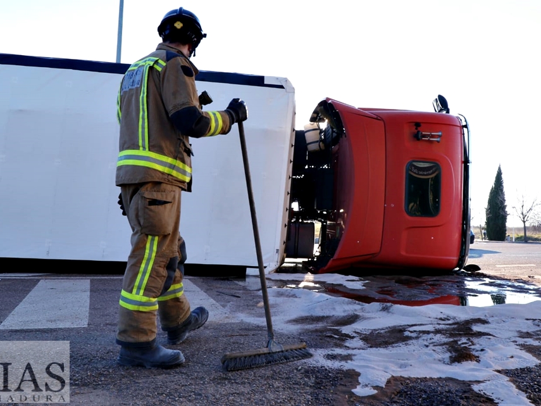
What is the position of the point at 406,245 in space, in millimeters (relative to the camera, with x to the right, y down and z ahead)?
(1834, 571, 7097)

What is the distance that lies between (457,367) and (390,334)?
2.38 feet

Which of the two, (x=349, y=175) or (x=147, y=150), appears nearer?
(x=147, y=150)

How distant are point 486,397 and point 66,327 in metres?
2.61

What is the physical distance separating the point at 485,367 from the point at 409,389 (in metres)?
0.65

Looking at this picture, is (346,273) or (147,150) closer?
(147,150)

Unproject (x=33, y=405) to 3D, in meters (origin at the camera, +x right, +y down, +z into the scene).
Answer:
(-0.96, 0.82, 2.12)

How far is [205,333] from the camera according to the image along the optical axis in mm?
3525

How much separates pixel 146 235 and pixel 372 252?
4.67 meters

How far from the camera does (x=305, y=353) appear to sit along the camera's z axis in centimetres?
298

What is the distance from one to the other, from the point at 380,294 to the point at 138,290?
3.52 meters

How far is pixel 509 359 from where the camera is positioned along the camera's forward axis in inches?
116

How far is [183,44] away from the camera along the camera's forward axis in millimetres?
3181

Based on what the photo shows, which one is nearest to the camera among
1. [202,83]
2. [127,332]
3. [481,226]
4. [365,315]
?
[127,332]

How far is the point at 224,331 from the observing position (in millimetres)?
3599

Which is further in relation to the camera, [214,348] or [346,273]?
[346,273]

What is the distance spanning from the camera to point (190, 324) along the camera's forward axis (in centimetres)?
328

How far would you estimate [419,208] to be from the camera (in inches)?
281

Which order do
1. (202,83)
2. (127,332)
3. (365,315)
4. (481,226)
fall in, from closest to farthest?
(127,332) < (365,315) < (202,83) < (481,226)

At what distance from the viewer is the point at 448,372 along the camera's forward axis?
271 cm

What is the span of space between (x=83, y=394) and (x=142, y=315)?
1.91 ft

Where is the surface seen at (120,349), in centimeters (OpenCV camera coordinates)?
(-84, 82, 294)

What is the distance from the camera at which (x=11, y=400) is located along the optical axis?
2.16m
